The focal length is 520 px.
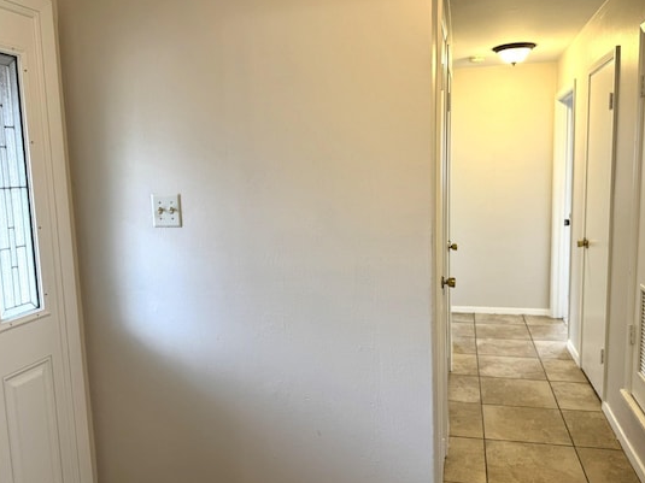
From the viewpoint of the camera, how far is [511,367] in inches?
148

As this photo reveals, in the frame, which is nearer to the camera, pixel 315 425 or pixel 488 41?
pixel 315 425

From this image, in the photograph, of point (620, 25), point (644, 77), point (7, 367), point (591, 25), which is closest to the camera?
point (7, 367)

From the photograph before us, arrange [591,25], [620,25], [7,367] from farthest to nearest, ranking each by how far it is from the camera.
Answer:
[591,25] → [620,25] → [7,367]

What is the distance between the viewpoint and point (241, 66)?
1767 mm

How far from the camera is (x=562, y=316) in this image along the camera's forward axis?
488 centimetres

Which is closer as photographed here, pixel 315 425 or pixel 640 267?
pixel 315 425

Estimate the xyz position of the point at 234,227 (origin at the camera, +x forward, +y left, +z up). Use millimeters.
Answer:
(1842, 308, 51)

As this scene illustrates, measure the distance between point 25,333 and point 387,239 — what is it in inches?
49.3

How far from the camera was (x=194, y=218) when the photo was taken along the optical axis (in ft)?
6.17

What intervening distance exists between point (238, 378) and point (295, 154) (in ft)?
2.75

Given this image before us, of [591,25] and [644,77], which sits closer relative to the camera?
[644,77]

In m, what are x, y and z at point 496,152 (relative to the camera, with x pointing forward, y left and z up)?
(4.93, -1.64, 0.84)

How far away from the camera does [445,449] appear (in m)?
2.60

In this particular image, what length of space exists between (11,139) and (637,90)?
2.58 m

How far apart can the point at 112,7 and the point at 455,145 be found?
3.73m

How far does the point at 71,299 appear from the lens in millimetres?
1974

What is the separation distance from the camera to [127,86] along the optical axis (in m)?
1.88

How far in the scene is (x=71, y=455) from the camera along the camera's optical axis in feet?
6.59

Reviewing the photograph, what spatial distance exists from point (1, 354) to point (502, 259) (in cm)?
436

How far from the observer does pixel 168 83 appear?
1841 millimetres

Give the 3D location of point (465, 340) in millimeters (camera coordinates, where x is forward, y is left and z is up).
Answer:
(4385, -1204, -829)

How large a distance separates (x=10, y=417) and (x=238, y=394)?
739 millimetres
